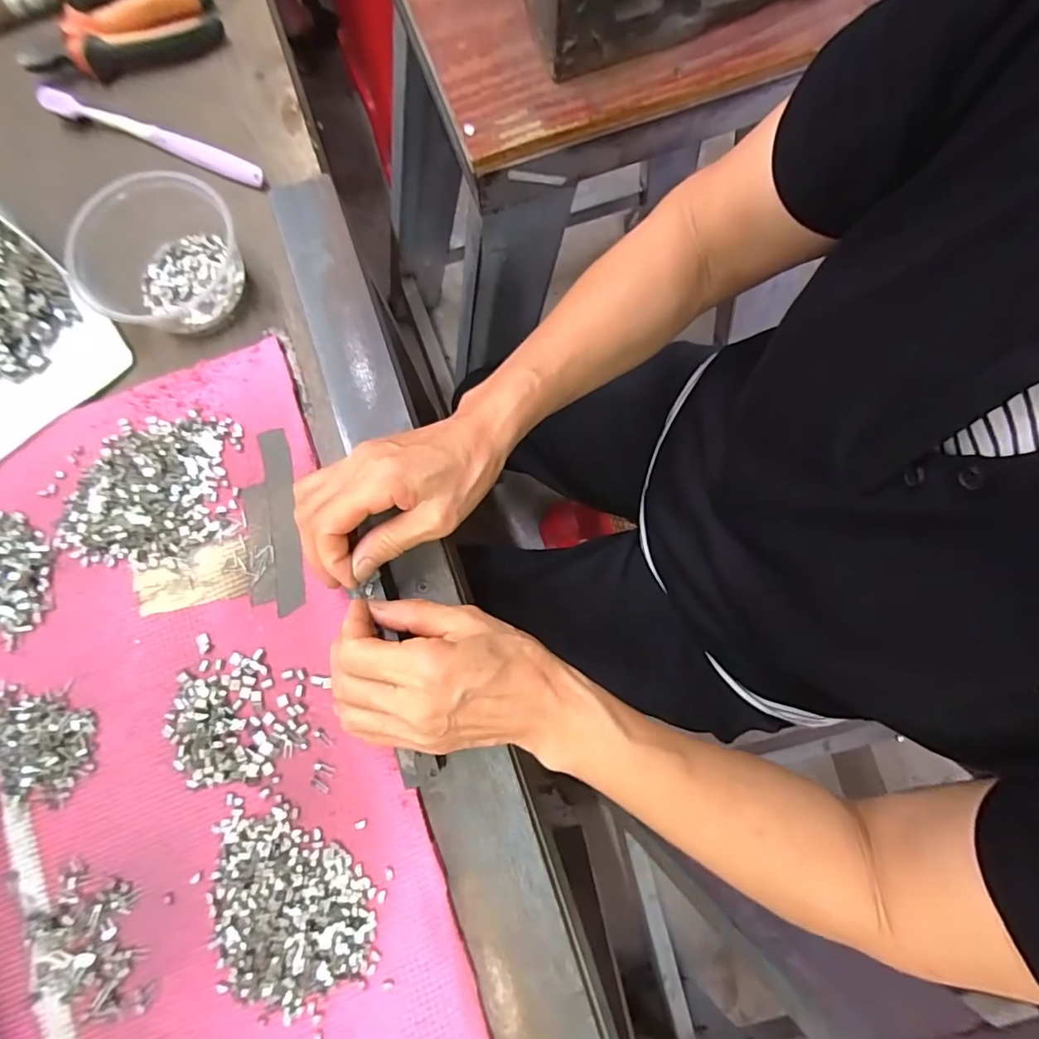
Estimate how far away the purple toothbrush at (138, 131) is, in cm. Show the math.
Opposite edges: (35, 94), (266, 180)
Real span parallel to the image plane ≈ 18.7 cm
Apparent span = √((266 - 35)² + (180 - 94)²) = 246 px
Focal length ≈ 510 px
Distance from the camera = focal length · real span / apparent span = 510 · 18.7 / 246 = 38.8 cm
